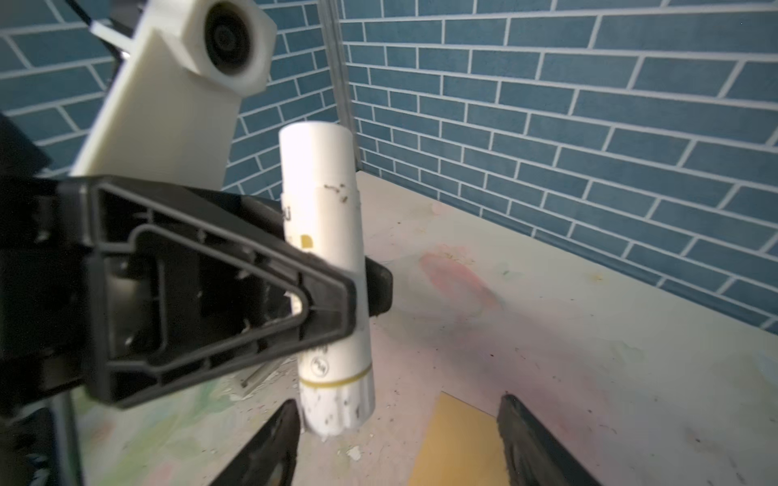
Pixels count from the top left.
**Question:** The white glue stick at x=320, y=168, relative to the gripper: left side or right side?
**Answer:** left

**Question:** Along the approach vector, what's the offset from the TCP to the white glue stick at x=320, y=168, in millimeters? No need to be exact.
**Answer:** 21

**Question:** need the TCP aimed at the white glue stick at x=320, y=168, camera frame up or down?
**Answer:** up

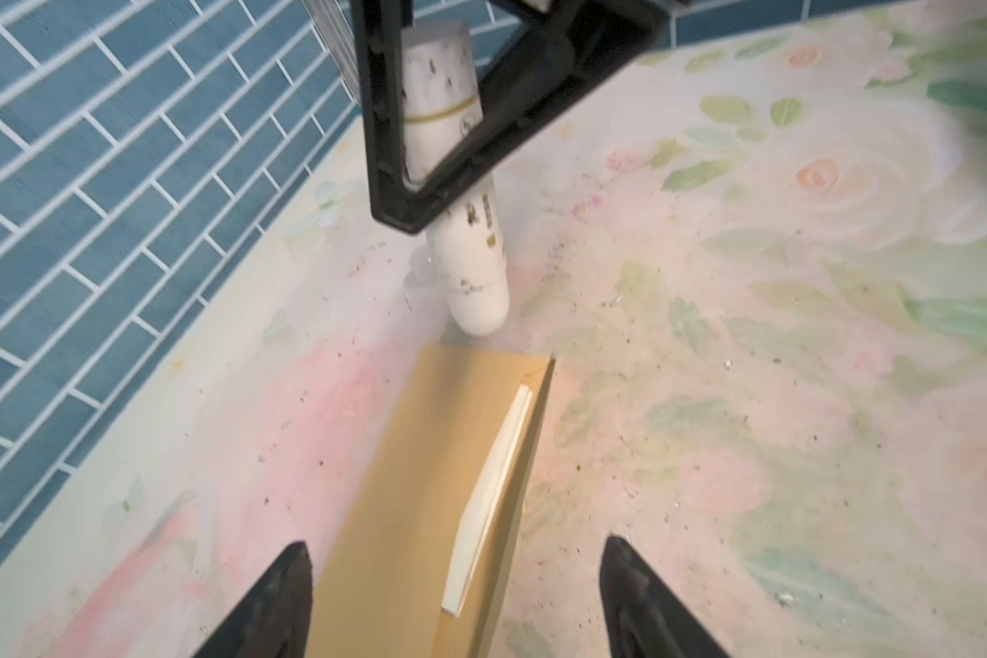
**Question:** The envelope at x=419, y=486, relative to the gripper: left side or right side?
**Answer:** left

**Question:** Along the approach vector, what's the offset from the TCP to the envelope at x=419, y=486, in millimeters? No need to be exact.
**Answer:** 146

